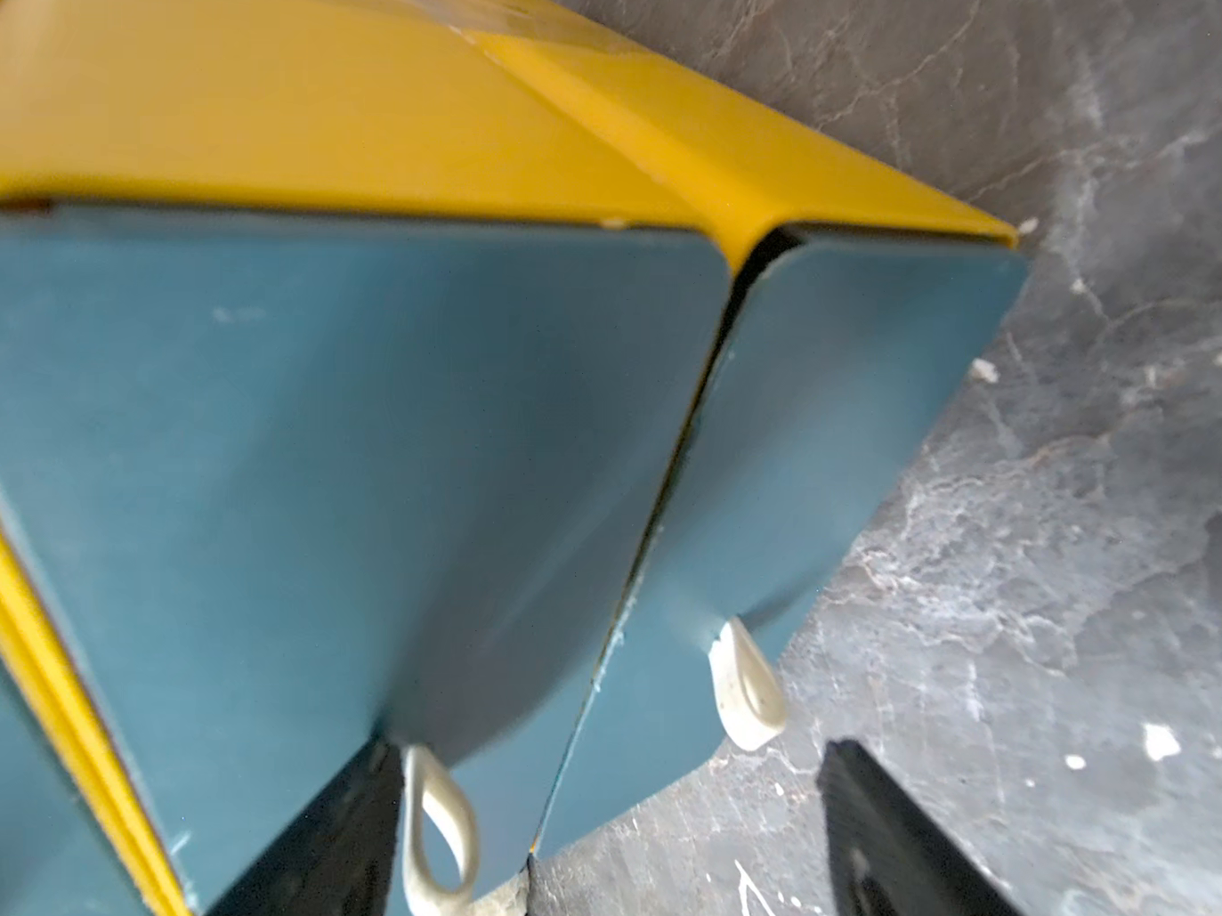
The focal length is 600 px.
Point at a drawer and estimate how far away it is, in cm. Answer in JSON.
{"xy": [866, 320], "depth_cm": 9.4}
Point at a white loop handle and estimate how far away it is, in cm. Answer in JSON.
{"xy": [748, 691], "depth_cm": 13.0}
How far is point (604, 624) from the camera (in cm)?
10.9
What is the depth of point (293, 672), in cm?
7.6
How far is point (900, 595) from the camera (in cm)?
14.7
